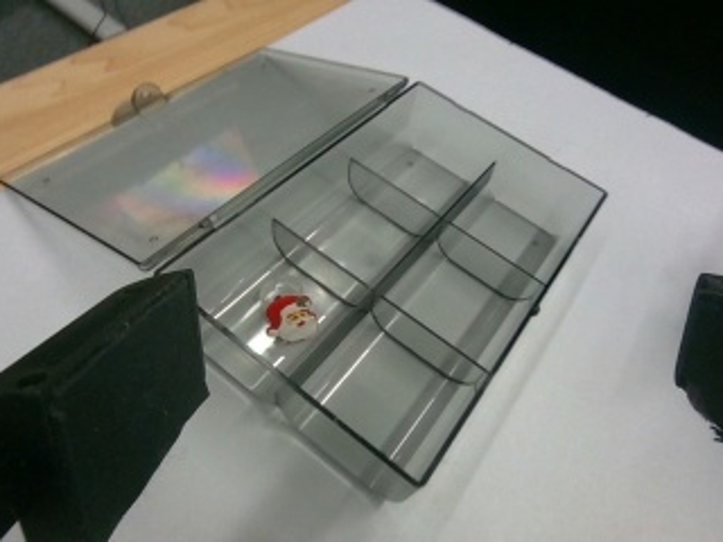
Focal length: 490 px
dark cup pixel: no dark cup in this image
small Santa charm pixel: 290,317
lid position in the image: 195,159
